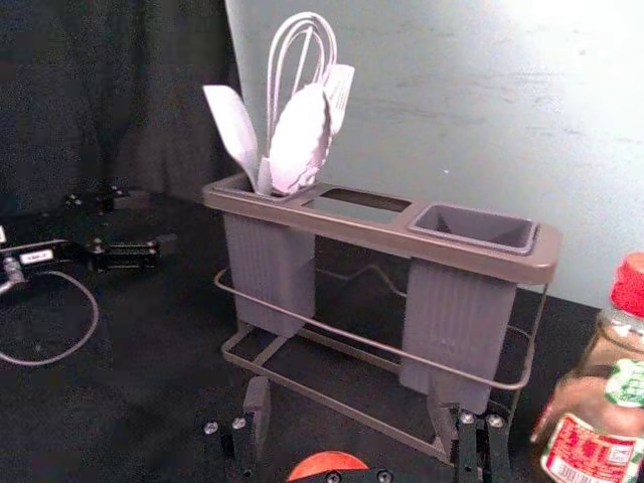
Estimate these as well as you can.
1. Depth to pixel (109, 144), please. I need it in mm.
It's roughly 789 millimeters from the lens.
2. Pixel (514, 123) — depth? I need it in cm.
Its depth is about 66.3 centimeters.
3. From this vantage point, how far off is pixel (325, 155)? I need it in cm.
Somewhere near 26.9 centimeters.
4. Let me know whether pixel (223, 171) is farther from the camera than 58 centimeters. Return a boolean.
true
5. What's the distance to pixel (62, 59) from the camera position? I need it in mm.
It's about 682 millimeters away.
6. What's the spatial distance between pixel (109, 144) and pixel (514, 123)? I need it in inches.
Close to 30.0 inches.
